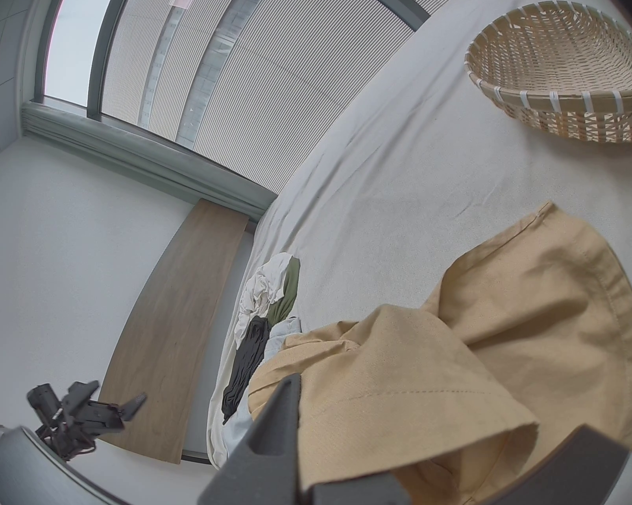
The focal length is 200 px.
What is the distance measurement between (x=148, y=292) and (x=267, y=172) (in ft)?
3.365

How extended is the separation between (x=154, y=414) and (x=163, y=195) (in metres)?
1.368

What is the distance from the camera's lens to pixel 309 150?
47.89 inches

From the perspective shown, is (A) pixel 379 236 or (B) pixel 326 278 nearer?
(A) pixel 379 236

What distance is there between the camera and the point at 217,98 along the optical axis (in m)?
0.967

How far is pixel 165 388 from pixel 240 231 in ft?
3.357

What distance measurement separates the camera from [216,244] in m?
1.172

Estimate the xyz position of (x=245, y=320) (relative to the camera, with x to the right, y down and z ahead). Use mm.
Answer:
(-221, 214, 597)

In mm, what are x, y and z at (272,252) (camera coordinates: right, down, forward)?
(-179, 0, 829)

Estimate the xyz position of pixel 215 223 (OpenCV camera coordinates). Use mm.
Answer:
(-662, -202, 1261)

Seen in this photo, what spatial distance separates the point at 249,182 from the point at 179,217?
1.768ft

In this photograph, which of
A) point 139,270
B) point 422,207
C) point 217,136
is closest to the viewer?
point 422,207

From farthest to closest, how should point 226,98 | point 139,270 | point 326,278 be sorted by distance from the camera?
point 226,98 > point 139,270 > point 326,278

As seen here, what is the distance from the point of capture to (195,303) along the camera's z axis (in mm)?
901

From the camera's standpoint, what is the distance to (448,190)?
24.5 centimetres

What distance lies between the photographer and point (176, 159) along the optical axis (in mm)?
1061

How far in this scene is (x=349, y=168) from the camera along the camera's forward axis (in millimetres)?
534

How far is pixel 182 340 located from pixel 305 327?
73.8cm

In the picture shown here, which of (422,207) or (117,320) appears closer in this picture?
(422,207)

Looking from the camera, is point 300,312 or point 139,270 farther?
point 139,270

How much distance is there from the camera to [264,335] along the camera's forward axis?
498mm

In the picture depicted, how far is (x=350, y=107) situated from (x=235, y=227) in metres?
1.003

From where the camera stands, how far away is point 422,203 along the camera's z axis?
278 millimetres
